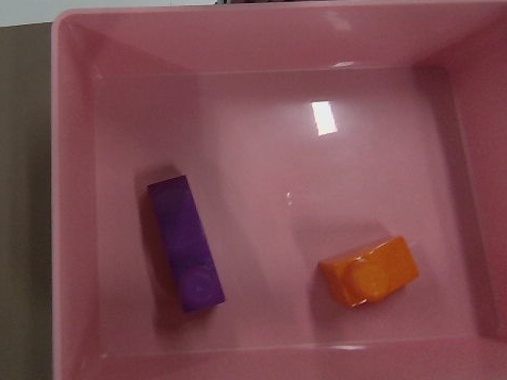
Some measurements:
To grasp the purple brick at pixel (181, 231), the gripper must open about 1.3 in.
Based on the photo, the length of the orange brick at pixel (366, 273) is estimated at 2.5 in.
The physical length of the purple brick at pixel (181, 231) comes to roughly 3.9 in.
